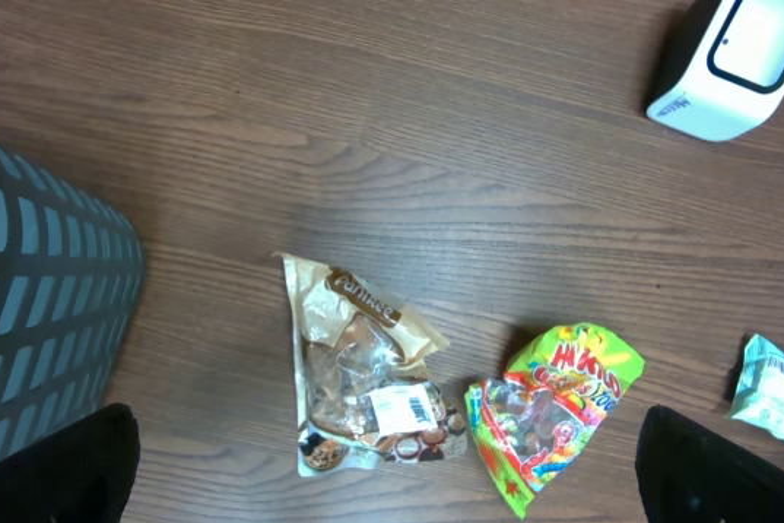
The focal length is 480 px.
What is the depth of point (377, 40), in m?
0.433
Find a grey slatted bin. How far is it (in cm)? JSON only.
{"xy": [27, 253], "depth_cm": 21.0}
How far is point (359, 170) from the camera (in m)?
0.430
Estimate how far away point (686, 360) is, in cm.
45.8
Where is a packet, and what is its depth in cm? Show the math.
Location: (536, 411)
Edges: (486, 464), (604, 329)
Size in the image = √((604 − 486)² + (464 − 329)²) = 179 px
True size ≈ 15.5 cm
Distance from the camera = focal length × true size / size in the image = 480 × 15.5 / 179 = 41.6 cm
